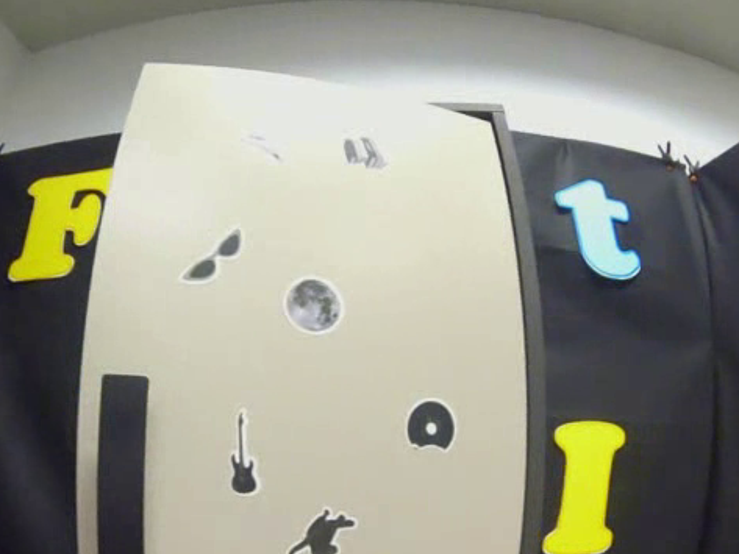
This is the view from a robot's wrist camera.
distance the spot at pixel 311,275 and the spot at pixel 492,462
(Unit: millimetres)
about 217 mm
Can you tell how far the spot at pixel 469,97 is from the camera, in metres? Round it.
about 1.21 m
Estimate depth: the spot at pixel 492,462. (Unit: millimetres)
about 358 mm
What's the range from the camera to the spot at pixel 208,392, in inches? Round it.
about 13 in
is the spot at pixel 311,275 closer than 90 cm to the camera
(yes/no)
yes
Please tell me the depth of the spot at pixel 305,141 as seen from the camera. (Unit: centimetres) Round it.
about 43 cm
